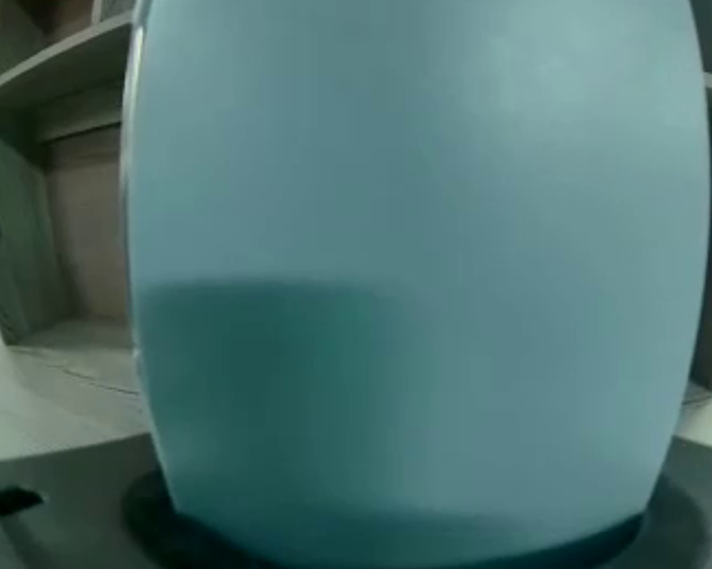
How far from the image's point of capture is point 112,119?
352mm

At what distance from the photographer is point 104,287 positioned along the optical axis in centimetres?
44.8

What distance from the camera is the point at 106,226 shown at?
0.411m

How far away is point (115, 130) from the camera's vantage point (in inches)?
14.20

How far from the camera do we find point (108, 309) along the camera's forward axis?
460 mm
